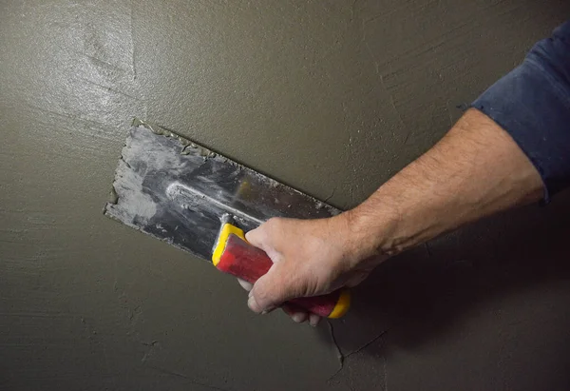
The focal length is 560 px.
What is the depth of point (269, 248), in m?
0.51
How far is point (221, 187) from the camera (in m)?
0.57
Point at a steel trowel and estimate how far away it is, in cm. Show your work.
Pixel: (208, 205)
Edge pixels: (121, 157), (349, 294)
Apparent size = sqrt((349 - 121)^2 + (294 - 157)^2) = 266 px
Real size ≈ 27.1 cm
Depth = focal length * real size / apparent size = 560 * 27.1 / 266 = 57.1 cm
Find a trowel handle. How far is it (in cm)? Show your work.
Pixel: (261, 263)
Edge pixels: (217, 246), (345, 312)
Apparent size = sqrt((345 - 217)^2 + (312 - 246)^2) = 144 px
Real size ≈ 13.0 cm
Depth = focal length * real size / apparent size = 560 * 13.0 / 144 = 50.6 cm
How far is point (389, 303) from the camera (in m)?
0.61
